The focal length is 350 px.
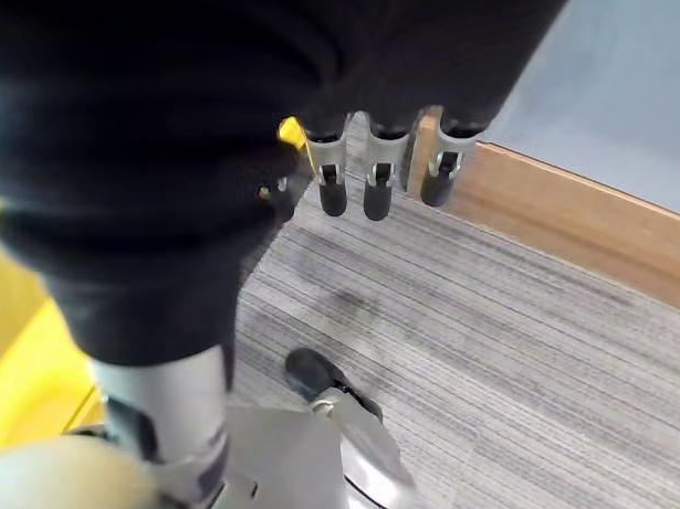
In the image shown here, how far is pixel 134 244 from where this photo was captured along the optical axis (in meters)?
0.051

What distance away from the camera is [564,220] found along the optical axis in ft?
1.719

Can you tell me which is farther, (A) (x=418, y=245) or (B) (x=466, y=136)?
(A) (x=418, y=245)

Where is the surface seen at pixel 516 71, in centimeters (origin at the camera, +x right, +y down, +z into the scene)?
(3.9, -4.0, 8.0)

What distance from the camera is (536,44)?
0.243 ft

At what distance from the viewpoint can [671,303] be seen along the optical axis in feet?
1.781

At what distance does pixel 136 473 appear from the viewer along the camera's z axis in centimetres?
8.3

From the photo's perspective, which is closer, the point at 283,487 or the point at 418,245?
the point at 283,487

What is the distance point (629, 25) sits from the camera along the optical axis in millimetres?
279

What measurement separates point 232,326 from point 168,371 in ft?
0.049

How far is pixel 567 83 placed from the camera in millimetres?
349

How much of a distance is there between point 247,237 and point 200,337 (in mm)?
21

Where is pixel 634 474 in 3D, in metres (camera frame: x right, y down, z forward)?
(0.406, 0.304, 0.479)

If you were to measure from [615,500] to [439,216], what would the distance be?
48.0cm

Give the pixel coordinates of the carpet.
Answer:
(509, 354)

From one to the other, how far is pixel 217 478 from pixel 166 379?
0.049 meters

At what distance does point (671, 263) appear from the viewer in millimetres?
478

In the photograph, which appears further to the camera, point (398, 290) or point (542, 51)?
point (398, 290)
